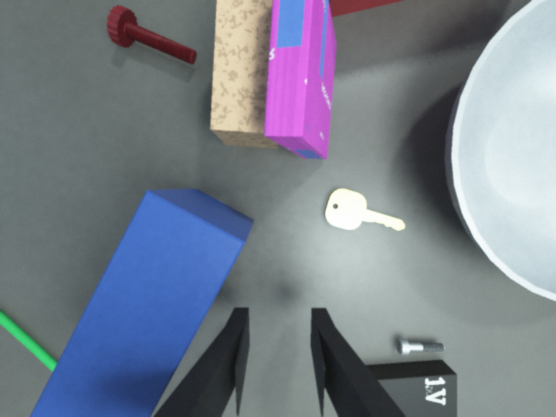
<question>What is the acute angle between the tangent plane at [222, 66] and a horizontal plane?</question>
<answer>0°</answer>
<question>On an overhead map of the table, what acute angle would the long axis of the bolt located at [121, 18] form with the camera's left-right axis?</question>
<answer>22°</answer>
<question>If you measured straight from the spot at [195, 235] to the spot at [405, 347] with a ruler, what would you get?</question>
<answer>0.152 meters</answer>
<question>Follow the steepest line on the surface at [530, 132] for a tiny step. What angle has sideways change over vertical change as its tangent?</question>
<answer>90°</answer>
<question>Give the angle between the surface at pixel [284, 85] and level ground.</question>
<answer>19°</answer>
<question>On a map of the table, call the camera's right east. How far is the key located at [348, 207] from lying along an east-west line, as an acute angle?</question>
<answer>17°</answer>
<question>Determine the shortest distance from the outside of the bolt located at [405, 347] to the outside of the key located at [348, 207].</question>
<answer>0.070 meters</answer>
